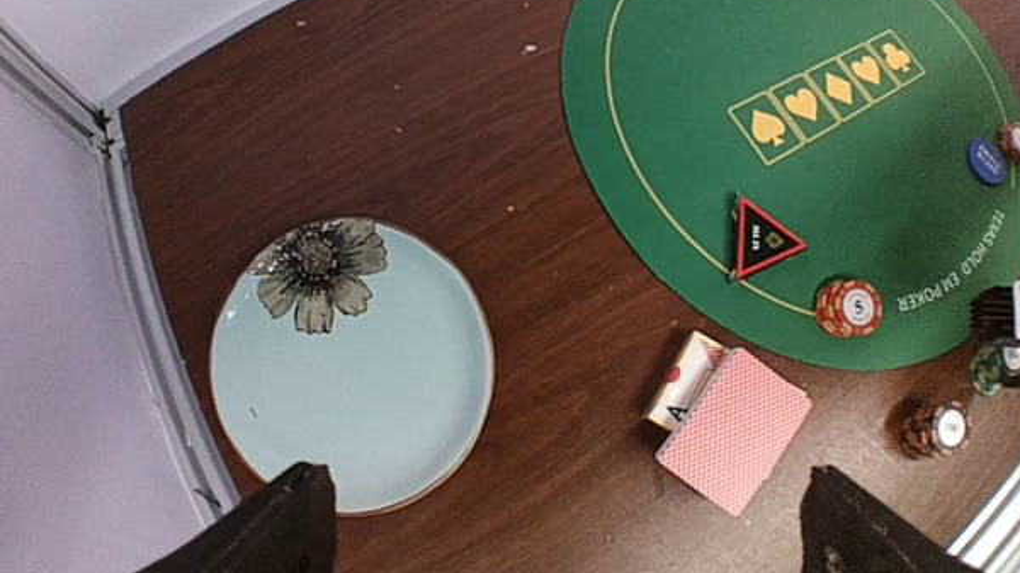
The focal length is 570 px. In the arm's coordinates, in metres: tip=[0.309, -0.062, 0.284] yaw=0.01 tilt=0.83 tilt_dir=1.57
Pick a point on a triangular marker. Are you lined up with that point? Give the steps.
Triangular marker: at (765, 242)
Where the gripper would land if lowered vertically: (557, 457)
Offset right in the picture ≈ 0.148 m
Offset up in the picture ≈ 0.145 m
Picture right, in the arm's axes = (cos(yaw), sin(yaw)) = (cos(0.01), sin(0.01)) = (1.000, 0.010)
Picture up, in the arm's axes = (-sin(yaw), cos(yaw)) = (-0.010, 1.000)
Move = offset right * picture right + offset up * picture up = 0.148 * (1.000, 0.010) + 0.145 * (-0.010, 1.000) = (0.147, 0.146) m
New position = tip + move = (0.309, -0.062) + (0.147, 0.146) = (0.456, 0.084) m
Distance to move = sqrt(0.147^2 + 0.146^2) = 0.207 m
Lined up (within 0.02 m)? 0.207 >= 0.02, so no
